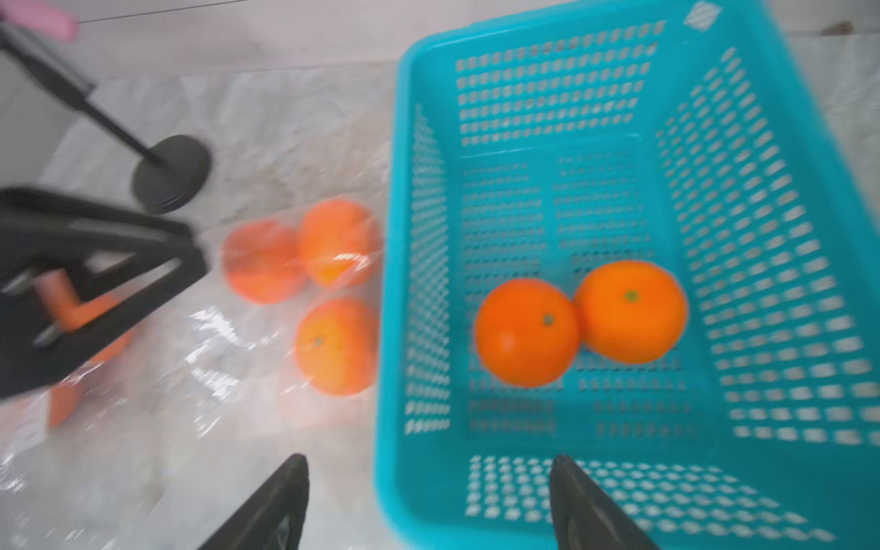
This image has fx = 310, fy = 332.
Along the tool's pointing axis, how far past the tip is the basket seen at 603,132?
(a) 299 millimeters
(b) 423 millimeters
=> a
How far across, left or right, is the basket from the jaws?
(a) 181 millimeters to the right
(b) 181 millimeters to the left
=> a
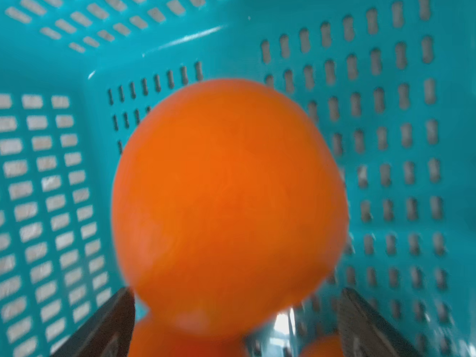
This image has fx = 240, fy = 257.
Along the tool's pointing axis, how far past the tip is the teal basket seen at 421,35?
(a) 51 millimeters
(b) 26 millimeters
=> a
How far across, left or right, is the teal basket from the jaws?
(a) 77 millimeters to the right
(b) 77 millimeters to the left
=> a
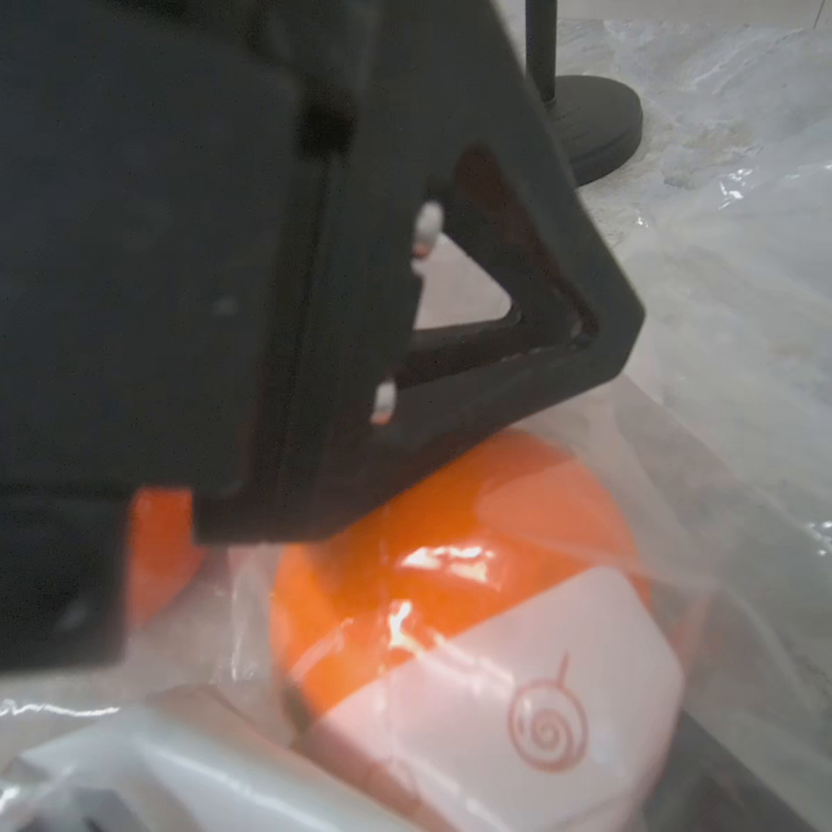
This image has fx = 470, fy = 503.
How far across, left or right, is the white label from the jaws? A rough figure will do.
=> 19 millimeters to the right
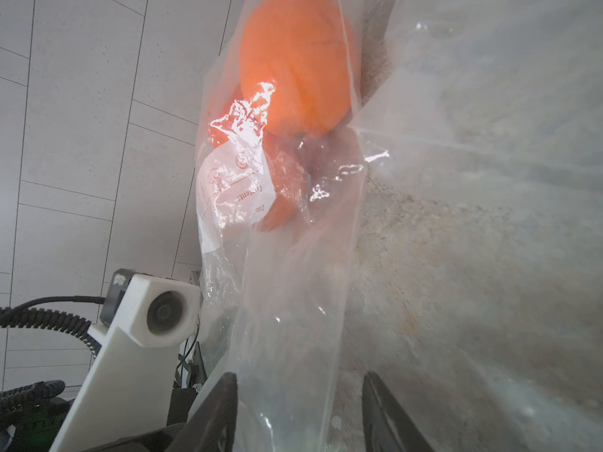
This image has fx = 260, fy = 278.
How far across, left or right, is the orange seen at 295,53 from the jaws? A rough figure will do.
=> 5 millimeters to the left
